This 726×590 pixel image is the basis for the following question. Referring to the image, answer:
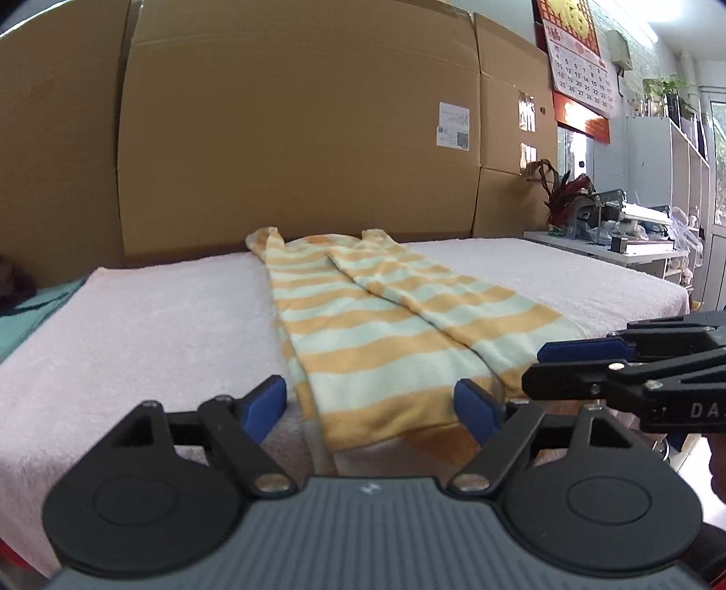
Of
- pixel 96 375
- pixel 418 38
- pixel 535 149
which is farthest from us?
pixel 535 149

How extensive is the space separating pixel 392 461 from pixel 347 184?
492 millimetres

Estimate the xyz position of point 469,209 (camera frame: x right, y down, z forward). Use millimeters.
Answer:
(198, -191, 661)

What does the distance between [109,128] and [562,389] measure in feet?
2.12

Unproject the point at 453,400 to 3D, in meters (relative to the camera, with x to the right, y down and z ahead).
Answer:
(0.036, 0.043, 0.143)

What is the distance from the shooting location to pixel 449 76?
21.27 inches

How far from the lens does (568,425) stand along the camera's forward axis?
8.1cm

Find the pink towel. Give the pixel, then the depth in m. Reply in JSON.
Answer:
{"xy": [136, 327], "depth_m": 0.233}

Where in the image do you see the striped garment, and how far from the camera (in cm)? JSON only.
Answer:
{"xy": [363, 345], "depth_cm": 19.0}

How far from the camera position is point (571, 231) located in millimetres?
686

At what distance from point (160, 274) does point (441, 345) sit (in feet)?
1.28

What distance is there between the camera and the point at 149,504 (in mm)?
42

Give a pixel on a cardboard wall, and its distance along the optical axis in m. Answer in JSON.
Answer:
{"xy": [295, 136], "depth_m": 0.482}

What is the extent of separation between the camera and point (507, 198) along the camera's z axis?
69.9 centimetres

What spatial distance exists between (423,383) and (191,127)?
495mm

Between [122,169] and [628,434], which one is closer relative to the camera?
[628,434]

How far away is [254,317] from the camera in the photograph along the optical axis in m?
0.26

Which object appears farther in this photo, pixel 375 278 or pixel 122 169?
pixel 122 169

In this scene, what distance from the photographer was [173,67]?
359mm

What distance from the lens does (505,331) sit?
203 millimetres
